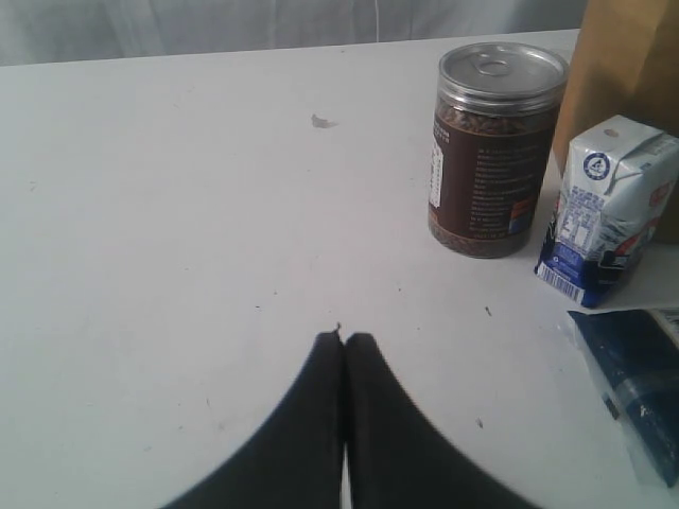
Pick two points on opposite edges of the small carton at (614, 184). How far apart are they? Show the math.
Physical span ≈ 10.6 cm
Endpoints: (574, 299), (637, 123)
Span in pixels = √((637 - 574)² + (299 - 123)²) = 187 px
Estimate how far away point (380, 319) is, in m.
0.318
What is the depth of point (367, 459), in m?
0.070
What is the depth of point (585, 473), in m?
0.241
